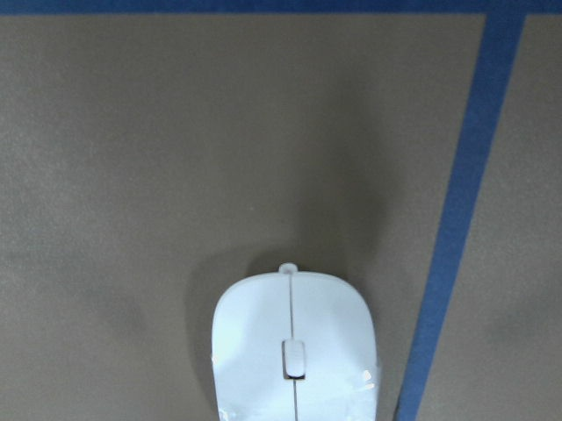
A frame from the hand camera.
**Point (87, 323) — depth, in metres? Just the number.**
0.161

**Guess how far the white mouse is from the lens. Give it in metres. Just the number.**
0.135

